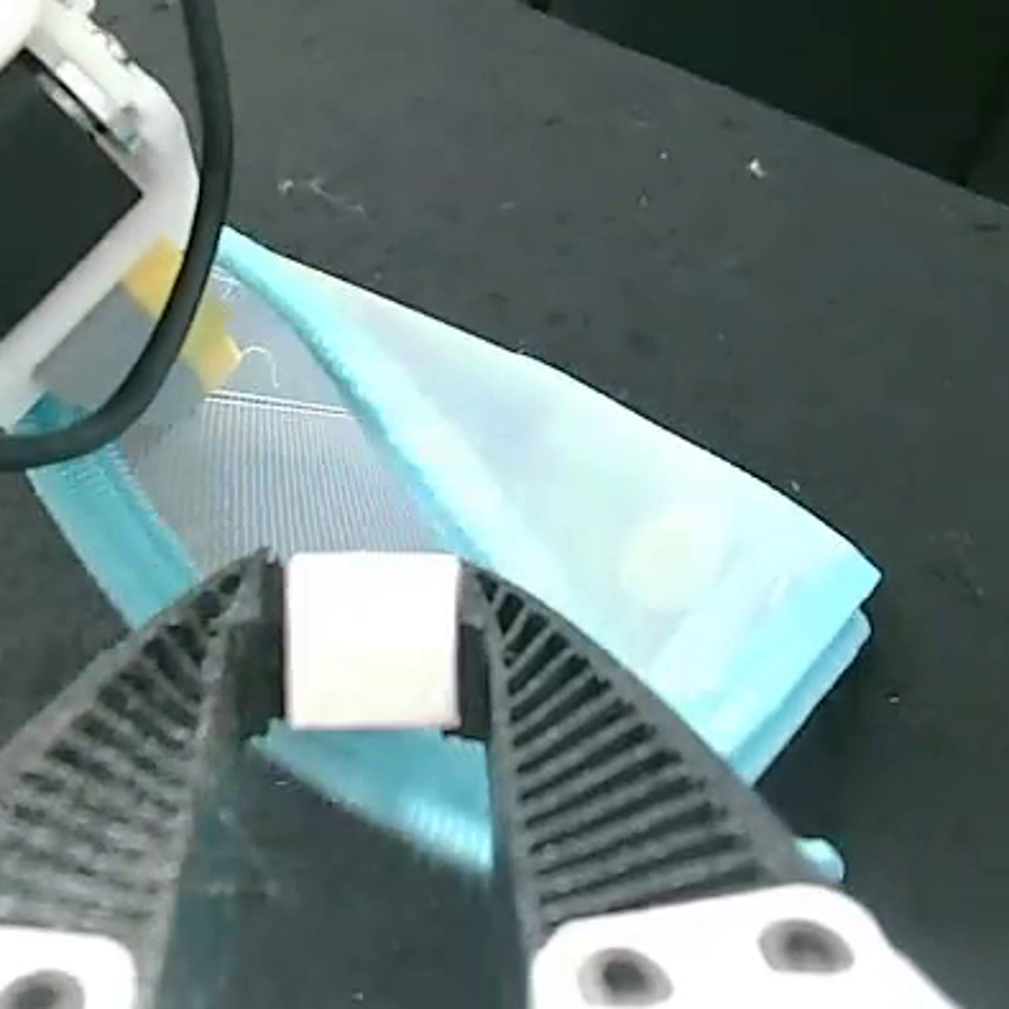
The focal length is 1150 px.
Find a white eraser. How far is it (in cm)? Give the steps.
Location: (371, 642)
Endpoints: (374, 553), (374, 729)
Span in pixels = 729 − 553 = 176 px
Real span ≈ 2.0 cm
Depth = focal length × real span / span in pixels = 1150 × 2.0 / 176 = 13.1 cm
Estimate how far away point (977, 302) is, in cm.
37.9
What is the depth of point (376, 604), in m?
0.125
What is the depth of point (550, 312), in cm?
36.7
